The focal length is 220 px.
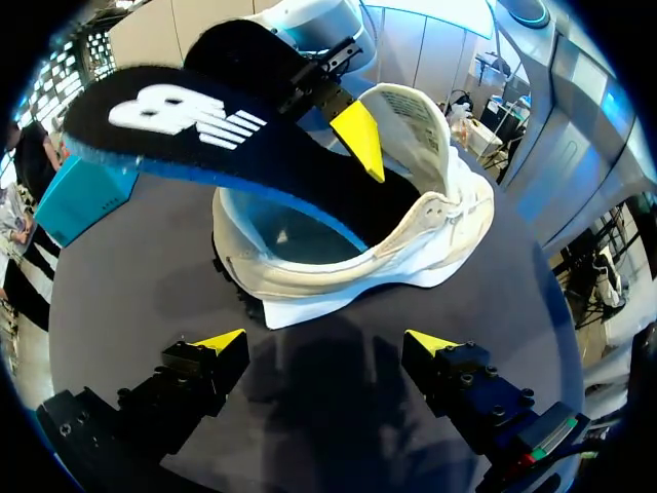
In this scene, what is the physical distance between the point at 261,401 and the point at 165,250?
0.207 metres

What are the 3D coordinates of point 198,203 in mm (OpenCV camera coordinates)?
(-174, -65, 254)

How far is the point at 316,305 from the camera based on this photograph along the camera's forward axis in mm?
168

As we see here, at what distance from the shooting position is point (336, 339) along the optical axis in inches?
6.90

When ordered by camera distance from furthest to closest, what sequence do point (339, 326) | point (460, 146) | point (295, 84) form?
point (460, 146)
point (339, 326)
point (295, 84)

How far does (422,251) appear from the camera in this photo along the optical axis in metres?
0.151

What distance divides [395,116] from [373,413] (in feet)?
0.735

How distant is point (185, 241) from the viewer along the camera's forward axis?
0.224 metres

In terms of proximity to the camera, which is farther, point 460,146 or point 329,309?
point 460,146

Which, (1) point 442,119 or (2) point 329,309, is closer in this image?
(1) point 442,119

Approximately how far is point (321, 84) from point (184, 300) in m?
0.229

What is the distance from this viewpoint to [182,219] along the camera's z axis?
0.241m

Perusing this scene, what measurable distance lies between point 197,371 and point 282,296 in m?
0.076

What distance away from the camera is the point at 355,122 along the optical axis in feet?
0.316

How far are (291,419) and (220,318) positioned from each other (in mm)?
112

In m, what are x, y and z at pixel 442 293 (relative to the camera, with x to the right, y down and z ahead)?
(0.117, 0.042, 0.194)

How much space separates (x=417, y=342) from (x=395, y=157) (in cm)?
13.0

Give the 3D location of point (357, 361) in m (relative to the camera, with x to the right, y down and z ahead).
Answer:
(0.026, 0.092, 0.166)

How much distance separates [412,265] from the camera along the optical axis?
0.153 meters

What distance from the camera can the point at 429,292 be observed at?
195mm

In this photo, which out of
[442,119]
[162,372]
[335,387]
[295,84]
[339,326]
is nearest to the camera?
[162,372]

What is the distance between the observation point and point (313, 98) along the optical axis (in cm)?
10.9
